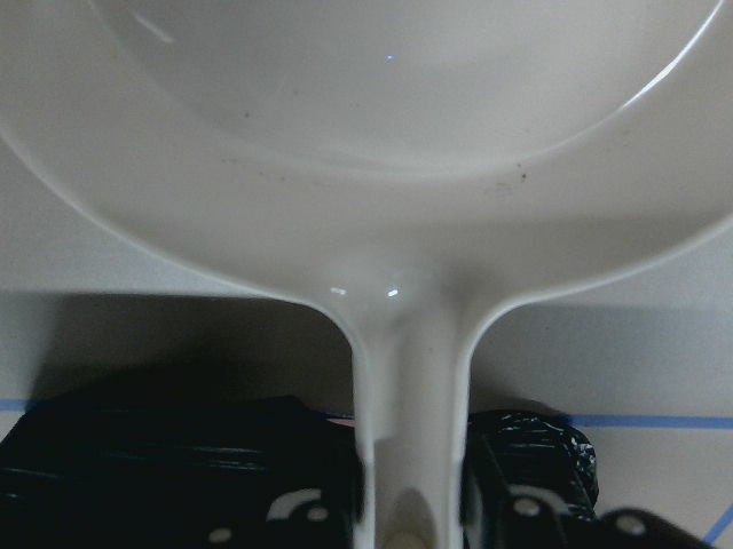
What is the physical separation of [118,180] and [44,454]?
173mm

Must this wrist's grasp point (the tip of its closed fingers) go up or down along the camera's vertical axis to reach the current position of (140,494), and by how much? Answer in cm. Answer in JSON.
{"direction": "down", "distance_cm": 4.0}

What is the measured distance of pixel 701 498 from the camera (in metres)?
0.334

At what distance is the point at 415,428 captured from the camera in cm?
14.0

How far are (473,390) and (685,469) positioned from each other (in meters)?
0.149

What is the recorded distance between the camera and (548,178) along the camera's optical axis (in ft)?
0.540

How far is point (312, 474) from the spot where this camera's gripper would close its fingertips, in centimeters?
10.3

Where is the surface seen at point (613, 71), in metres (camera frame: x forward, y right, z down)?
(0.165, 0.076, -0.064)

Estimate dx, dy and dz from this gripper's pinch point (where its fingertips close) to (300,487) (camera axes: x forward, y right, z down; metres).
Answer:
(0.080, -0.043, 0.038)

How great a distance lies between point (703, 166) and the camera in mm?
143

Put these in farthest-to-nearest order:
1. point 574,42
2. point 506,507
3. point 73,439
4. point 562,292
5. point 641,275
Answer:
point 73,439, point 641,275, point 574,42, point 562,292, point 506,507

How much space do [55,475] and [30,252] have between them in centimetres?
10.4

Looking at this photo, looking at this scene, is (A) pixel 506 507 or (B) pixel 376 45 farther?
(B) pixel 376 45

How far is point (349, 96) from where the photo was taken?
17.4cm

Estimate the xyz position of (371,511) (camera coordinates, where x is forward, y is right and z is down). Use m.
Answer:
(0.139, 0.001, 0.062)

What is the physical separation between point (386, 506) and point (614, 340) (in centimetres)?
16.6

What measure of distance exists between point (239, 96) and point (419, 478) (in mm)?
131

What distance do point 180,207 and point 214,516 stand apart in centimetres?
14.5

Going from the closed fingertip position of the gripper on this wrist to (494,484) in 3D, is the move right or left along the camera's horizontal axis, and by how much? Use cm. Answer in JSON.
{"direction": "right", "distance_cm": 1.8}

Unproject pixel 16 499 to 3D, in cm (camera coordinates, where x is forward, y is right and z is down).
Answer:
(23.6, -15.7, 10.0)

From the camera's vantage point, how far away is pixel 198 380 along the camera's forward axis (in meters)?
0.275

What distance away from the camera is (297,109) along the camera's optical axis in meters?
0.177

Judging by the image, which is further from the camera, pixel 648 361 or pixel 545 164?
pixel 648 361

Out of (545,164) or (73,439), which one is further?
(73,439)

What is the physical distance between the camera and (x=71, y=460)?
25.0cm

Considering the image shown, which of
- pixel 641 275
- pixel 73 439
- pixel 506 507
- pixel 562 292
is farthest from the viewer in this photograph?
pixel 73 439

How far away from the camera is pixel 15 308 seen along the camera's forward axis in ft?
0.816
